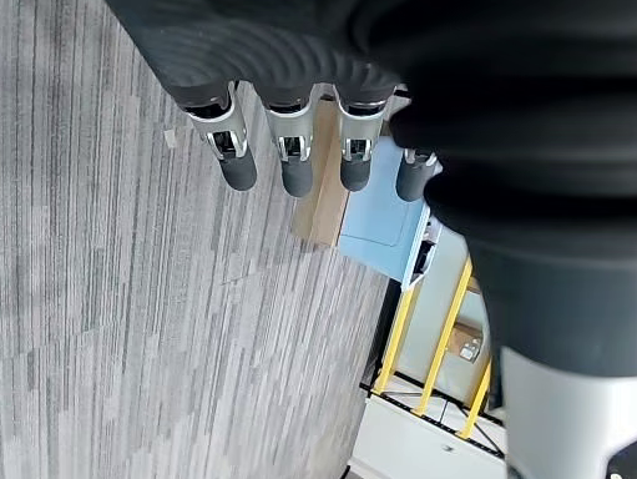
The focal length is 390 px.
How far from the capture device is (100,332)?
0.745 meters

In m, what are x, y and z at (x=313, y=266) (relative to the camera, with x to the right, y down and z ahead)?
(-0.019, 0.103, 1.459)

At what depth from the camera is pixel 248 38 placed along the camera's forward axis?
91 millimetres

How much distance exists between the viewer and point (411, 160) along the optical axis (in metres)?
0.166

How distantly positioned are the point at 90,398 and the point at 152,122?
21.81 inches

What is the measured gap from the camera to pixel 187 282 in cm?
90.2

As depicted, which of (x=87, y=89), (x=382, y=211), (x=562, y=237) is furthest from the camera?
(x=382, y=211)

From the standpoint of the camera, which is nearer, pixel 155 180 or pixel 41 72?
pixel 41 72

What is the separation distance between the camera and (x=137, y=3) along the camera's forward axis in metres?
0.086

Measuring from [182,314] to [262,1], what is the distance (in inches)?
36.49

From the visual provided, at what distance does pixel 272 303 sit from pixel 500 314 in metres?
1.229

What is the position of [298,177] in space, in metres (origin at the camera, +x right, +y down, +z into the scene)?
(-0.010, -0.031, 0.200)

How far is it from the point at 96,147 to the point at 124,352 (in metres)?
0.421

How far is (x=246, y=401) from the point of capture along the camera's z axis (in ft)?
4.343

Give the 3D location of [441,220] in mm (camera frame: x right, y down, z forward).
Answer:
(26, -4, 82)

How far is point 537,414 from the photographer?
0.078 metres

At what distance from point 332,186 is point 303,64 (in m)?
1.074

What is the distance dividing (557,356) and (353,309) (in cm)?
200.7

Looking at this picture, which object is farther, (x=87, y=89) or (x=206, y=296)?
(x=206, y=296)

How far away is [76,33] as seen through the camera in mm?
570

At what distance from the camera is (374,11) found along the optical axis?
66mm

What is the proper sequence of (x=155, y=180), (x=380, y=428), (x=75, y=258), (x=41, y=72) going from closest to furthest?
(x=41, y=72) → (x=75, y=258) → (x=155, y=180) → (x=380, y=428)

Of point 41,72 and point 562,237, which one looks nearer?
point 562,237
